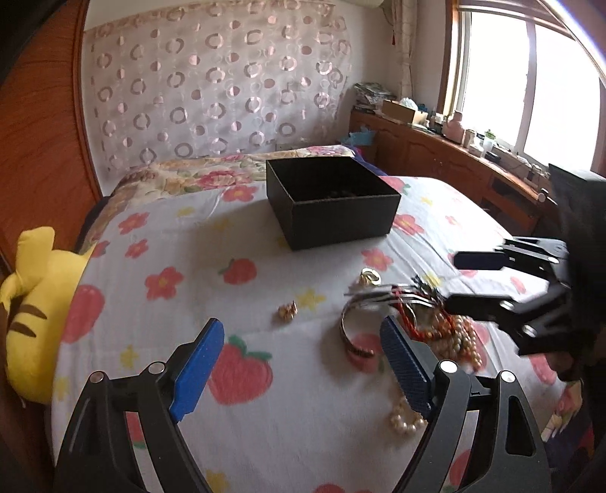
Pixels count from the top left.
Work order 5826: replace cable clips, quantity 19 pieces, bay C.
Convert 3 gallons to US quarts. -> 3 US gallons is 12 quarts.
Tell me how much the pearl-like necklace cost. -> I can't tell what it cost from the photo.
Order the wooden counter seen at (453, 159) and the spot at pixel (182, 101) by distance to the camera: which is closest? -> The wooden counter seen at (453, 159)
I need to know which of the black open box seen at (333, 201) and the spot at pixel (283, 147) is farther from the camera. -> The spot at pixel (283, 147)
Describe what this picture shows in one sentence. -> A gripper is over a bed with a strawberry-and-flower patterned sheet, where a black open box sits near a pile of jewelry, with another gripper at the right and a bright window behind.
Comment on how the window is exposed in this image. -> The window is overexposed and looks almost pure white.
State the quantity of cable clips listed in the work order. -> The work order lists 19 pieces.
